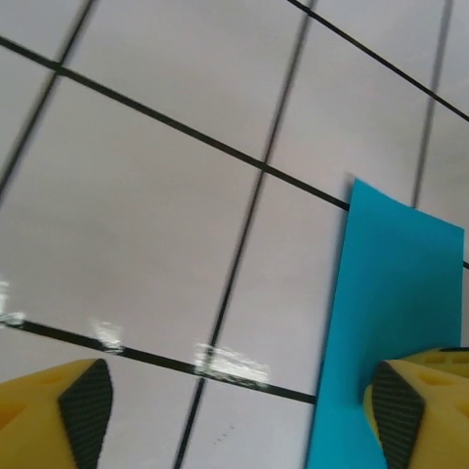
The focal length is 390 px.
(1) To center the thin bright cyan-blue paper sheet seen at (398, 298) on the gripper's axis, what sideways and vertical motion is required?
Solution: Right: 3.5 in / down: 2.1 in
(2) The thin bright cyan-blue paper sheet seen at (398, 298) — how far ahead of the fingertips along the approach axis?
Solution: 4.3 in
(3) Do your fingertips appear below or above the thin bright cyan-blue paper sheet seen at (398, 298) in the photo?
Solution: Below
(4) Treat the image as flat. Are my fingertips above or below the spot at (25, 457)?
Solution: Above
